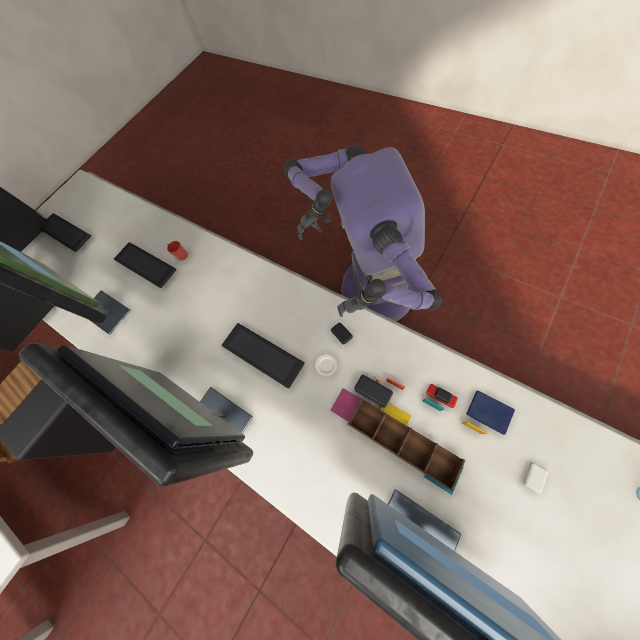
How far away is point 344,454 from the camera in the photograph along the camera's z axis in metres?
1.25

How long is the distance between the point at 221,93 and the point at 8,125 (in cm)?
220.6

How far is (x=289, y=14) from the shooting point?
9.918 feet

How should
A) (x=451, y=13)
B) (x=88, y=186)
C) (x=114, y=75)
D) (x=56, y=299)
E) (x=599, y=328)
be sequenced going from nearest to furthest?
(x=56, y=299)
(x=599, y=328)
(x=88, y=186)
(x=451, y=13)
(x=114, y=75)

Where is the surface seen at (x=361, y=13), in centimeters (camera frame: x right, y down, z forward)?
(39.3, -290.4, 268.4)

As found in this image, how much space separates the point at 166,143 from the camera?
3371 millimetres

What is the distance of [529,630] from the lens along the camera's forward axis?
573mm

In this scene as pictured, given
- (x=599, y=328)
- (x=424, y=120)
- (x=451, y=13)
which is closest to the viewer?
(x=599, y=328)

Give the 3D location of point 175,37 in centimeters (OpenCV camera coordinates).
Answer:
(-186.3, -364.2, 365.3)

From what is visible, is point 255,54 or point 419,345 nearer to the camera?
point 419,345

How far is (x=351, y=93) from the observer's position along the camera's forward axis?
3.26 m

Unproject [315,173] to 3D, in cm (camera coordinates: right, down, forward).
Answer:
(-2.2, -72.5, 140.2)

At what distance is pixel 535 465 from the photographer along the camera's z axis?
1127 millimetres

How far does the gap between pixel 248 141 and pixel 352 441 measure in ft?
10.95

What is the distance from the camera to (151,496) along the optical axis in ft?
6.51

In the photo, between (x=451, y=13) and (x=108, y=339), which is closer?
(x=108, y=339)

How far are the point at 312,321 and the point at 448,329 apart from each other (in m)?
1.19

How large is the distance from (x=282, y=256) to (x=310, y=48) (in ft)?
8.47

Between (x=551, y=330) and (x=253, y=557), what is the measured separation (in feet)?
8.30

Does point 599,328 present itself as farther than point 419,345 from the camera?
Yes

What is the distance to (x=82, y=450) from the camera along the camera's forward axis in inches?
48.02

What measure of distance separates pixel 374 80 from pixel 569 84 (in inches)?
70.74

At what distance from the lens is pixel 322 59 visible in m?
3.23
